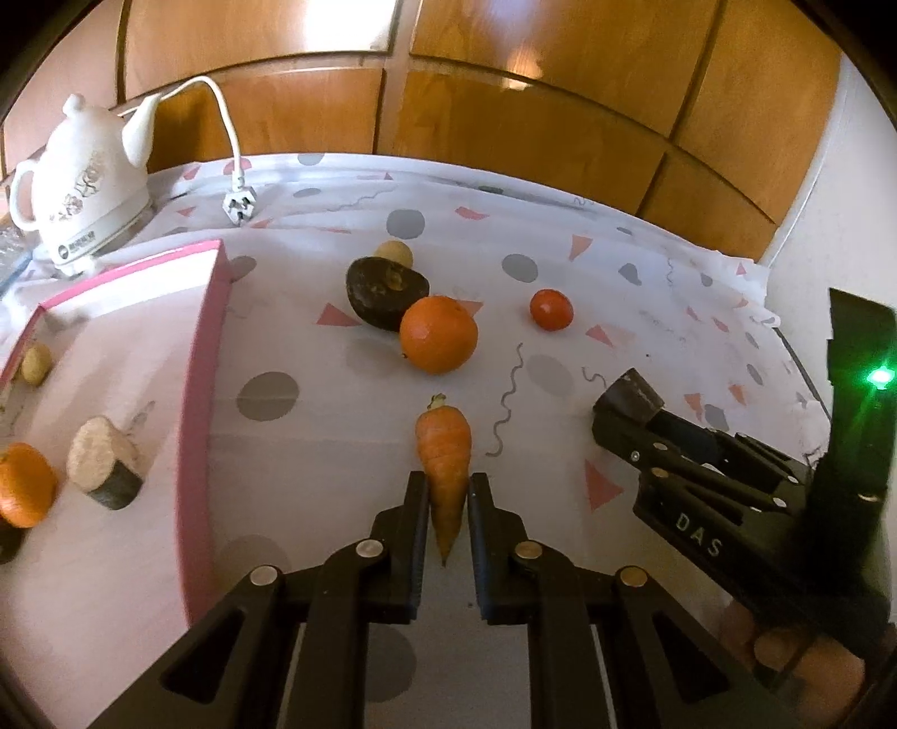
If the two were slid sideways, each keeping its distance from the camera, until they overlapped in the picture, which of the red tomato seen at (551, 309) or the carrot would be on top? Format: JSON -> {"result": "the carrot"}
If the camera were focused on the red tomato seen at (551, 309), would switching to the carrot mean focusing farther away? Format: JSON -> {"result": "no"}
Would denying that the dark round fruit seen at (383, 291) is to the right of the red tomato seen at (551, 309) be a mistake? Format: JSON -> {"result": "no"}
If someone looked at this image through the back of the sheet, on which side of the red tomato seen at (551, 309) would they see the dark round fruit seen at (383, 291), right or left? Format: JSON -> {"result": "right"}
